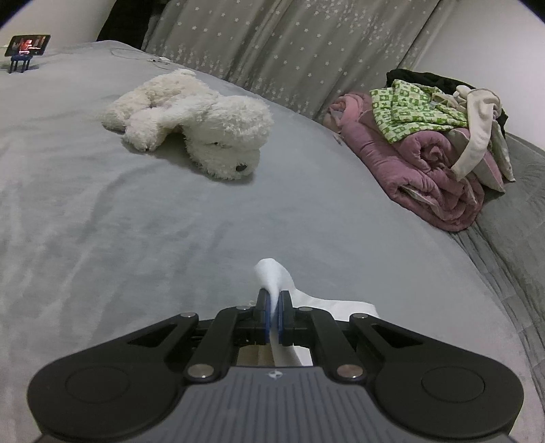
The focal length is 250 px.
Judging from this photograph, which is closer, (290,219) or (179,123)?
(179,123)

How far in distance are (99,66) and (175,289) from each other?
0.824m

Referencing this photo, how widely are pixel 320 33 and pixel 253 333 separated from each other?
8.085ft

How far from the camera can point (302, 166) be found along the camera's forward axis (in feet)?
1.811

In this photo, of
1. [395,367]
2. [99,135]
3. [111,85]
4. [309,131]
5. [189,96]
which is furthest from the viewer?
[309,131]

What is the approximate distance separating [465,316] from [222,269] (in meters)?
0.518

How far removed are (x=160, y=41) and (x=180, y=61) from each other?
32.5 cm

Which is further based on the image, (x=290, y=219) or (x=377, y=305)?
(x=290, y=219)

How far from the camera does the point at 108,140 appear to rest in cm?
27.7

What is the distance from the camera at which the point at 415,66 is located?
1827 millimetres

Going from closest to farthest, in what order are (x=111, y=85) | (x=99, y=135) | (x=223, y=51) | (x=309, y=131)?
(x=99, y=135), (x=111, y=85), (x=309, y=131), (x=223, y=51)

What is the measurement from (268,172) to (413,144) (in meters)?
0.598

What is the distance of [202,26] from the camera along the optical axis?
5.333 feet

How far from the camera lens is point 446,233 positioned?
33.88 inches

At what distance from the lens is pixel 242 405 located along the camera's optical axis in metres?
0.047

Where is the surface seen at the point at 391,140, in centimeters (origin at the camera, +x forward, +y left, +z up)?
(78.8, -41.3, 33.0)

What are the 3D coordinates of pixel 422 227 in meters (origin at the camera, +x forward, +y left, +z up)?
(0.730, -0.483, 0.019)

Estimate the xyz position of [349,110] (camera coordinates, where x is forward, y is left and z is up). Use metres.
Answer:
(1.632, -0.544, 0.891)

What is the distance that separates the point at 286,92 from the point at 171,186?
221.6 cm

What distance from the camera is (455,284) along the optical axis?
0.511 m

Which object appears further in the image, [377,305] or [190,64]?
[190,64]

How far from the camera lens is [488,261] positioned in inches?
28.54

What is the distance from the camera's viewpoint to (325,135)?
3.490 feet
